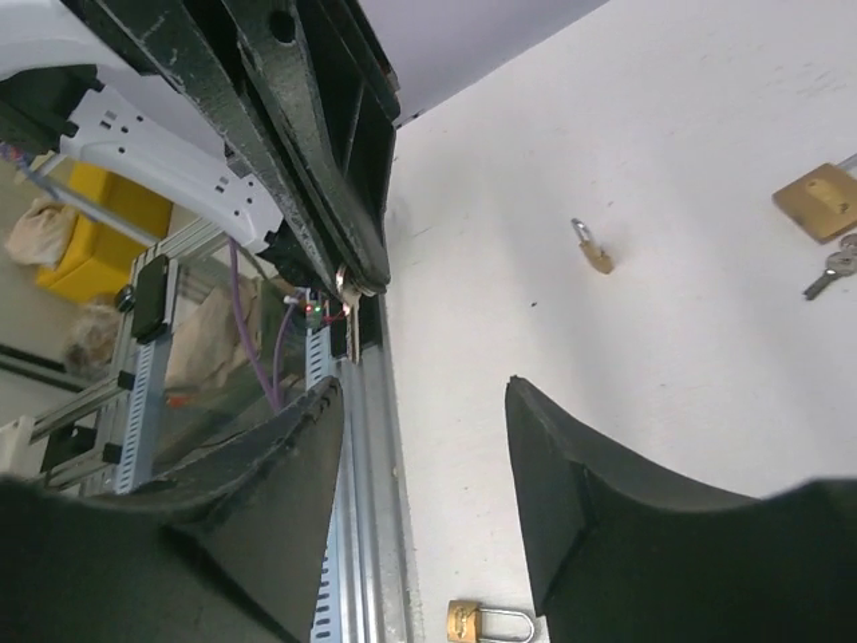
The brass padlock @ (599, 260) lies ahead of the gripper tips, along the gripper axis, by 27 cm.
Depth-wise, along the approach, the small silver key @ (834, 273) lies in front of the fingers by 20 cm.
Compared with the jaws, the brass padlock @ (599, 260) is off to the right.
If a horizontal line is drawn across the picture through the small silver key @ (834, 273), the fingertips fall below it.
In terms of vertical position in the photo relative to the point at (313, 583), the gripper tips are further up.
